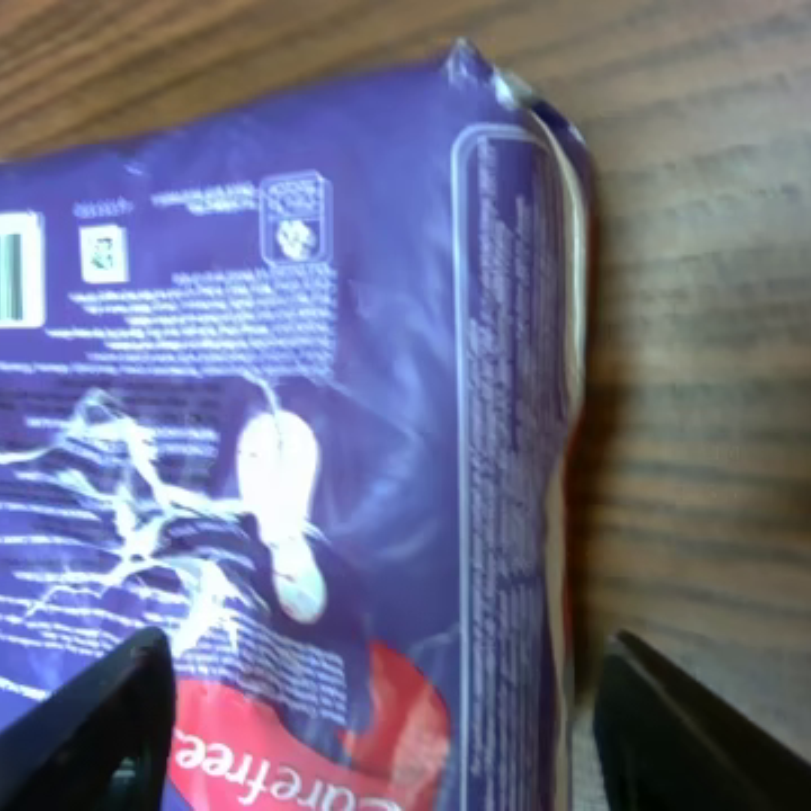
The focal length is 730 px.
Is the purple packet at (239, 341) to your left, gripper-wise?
yes
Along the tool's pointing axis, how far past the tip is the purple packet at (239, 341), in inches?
roughly 1.3 in
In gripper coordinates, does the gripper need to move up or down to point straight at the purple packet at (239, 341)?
up
